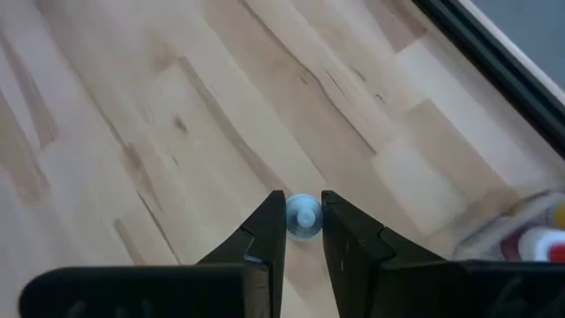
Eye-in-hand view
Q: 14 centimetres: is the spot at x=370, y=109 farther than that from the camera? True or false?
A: True
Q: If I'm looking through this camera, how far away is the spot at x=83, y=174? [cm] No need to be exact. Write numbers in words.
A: Thirty-three centimetres
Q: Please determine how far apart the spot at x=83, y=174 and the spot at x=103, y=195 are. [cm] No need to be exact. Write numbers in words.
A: Four centimetres
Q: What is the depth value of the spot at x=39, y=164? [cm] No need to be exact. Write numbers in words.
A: Thirty-four centimetres
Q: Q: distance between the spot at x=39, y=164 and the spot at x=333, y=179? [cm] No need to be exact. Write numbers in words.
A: Thirty-five centimetres
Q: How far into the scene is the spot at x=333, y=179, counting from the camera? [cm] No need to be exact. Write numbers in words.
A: Twenty-nine centimetres
